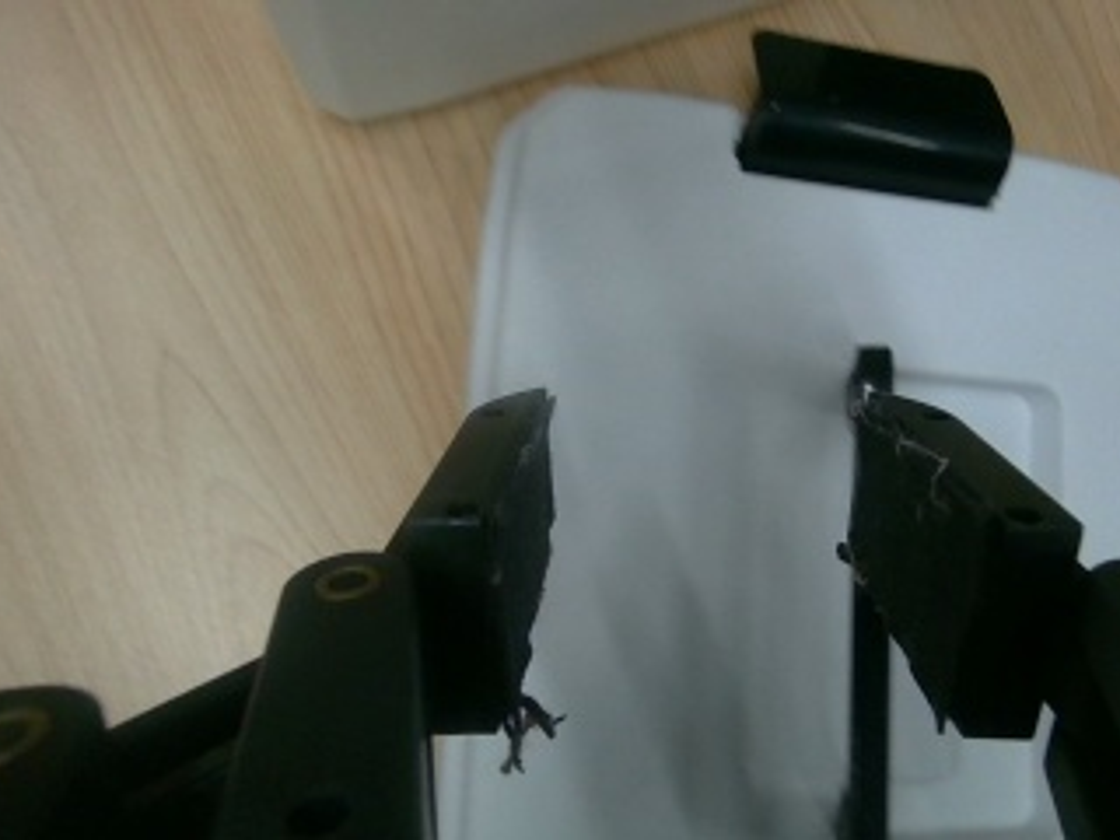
Measuring in pixels up from the bottom edge of the photo, is the black latch at a lesser height than the lid?
Answer: No
Which is nearer to bumping into the top border of the picture: the black latch or the lid?
Answer: The black latch
After the black latch and the lid trade places, the black latch ends up on which side of where it started in the image, left or right?
Answer: Left
If the aim is to nudge the black latch so it ends up further from the lid, should the gripper contact the black latch on its left or right side from the camera's perspective?
Answer: Left
